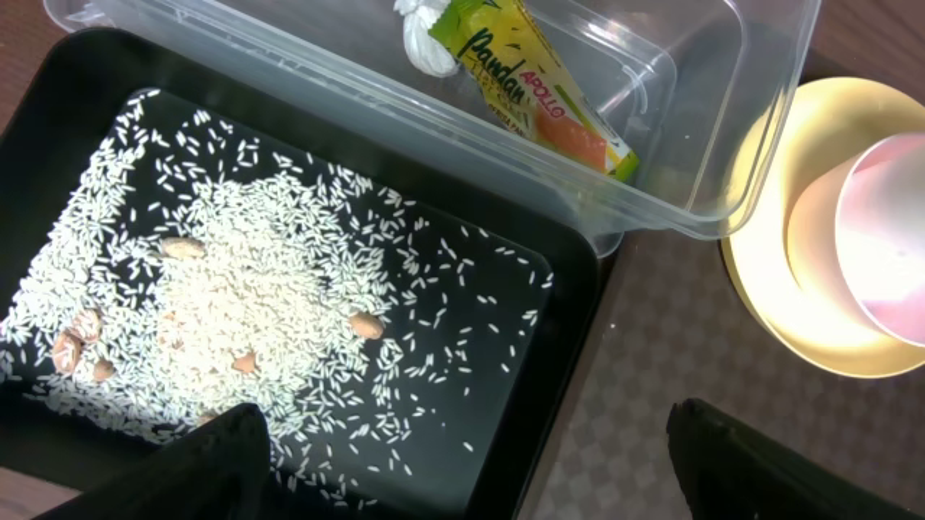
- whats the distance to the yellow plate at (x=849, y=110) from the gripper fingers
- 0.358 m
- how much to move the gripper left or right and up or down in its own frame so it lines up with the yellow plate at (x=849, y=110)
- 0.255 m to the right, 0.026 m up
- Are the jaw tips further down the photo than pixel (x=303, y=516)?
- no
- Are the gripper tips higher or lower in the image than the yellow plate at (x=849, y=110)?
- lower
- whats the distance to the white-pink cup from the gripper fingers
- 0.300 m
